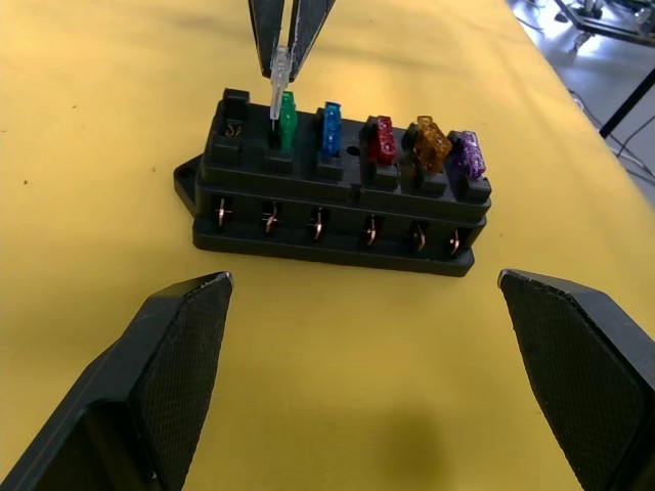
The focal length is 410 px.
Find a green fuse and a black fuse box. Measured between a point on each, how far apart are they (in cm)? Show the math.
Green fuse: pixel (288, 113), depth ≈ 12.1 cm
Black fuse box: pixel (262, 199), depth ≈ 12.1 cm
Gap in the image plane ≈ 2.7 cm
Depth gap = 12.1 - 12.1 = 0.0 cm
Straight-line distance = √(gap in the image plane² + depth gap²) = √(2.7² + 0.0²) = 2.7 cm
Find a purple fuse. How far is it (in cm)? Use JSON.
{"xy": [469, 159], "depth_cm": 12.9}
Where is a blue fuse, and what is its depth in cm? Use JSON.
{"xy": [331, 143], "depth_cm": 12.0}
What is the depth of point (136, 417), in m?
0.057
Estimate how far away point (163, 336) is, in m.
0.065
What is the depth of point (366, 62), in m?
0.224
